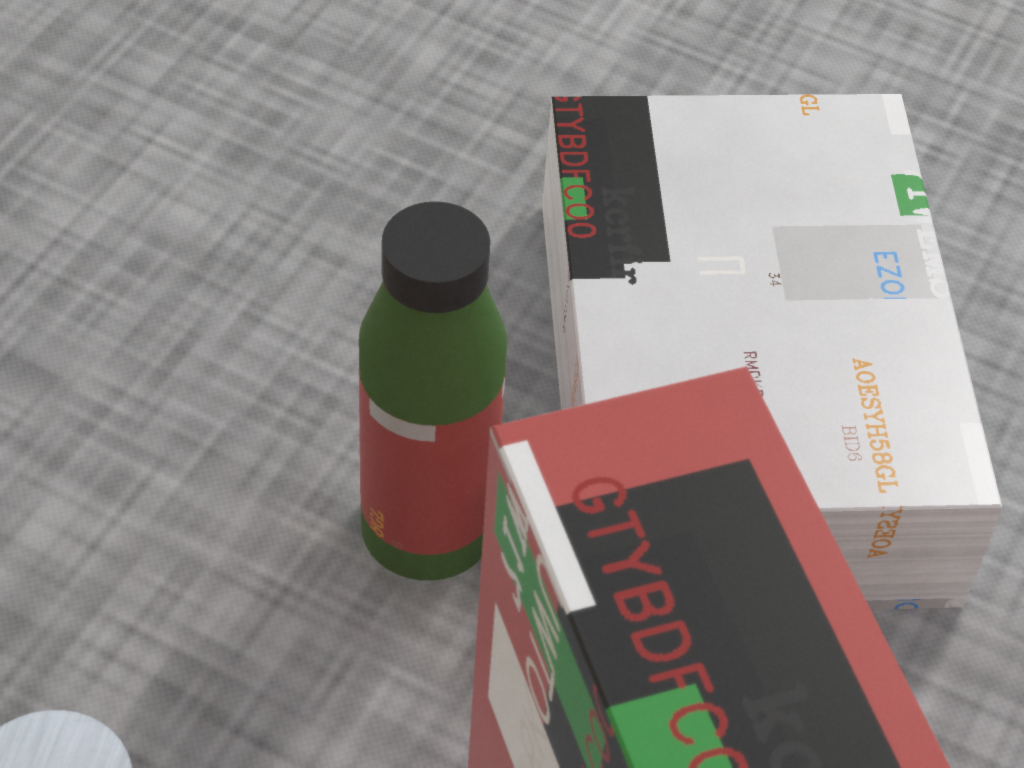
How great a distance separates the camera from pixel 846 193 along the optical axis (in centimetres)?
72.4

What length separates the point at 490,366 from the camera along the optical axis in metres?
0.617

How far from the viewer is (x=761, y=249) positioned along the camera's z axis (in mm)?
706

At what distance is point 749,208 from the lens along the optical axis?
0.717 meters

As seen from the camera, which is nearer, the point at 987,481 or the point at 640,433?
the point at 640,433

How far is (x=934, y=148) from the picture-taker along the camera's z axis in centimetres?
82.0

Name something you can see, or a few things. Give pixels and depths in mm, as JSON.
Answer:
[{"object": "box", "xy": [785, 295], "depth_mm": 694}]

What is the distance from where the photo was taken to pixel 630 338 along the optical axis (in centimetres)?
68.0

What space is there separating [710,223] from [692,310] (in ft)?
0.127

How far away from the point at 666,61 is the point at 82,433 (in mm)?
278

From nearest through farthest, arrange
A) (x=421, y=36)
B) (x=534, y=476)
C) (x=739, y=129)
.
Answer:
(x=534, y=476) → (x=739, y=129) → (x=421, y=36)

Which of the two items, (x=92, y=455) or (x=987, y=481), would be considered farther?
(x=92, y=455)

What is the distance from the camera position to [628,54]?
0.844m

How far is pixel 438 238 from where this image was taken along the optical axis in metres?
0.594

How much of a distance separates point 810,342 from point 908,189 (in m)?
0.079

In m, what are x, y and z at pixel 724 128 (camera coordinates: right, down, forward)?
(0.073, -0.088, 0.740)

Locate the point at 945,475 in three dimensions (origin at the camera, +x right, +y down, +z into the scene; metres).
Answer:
(0.131, 0.028, 0.652)

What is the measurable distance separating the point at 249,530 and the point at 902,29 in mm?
347
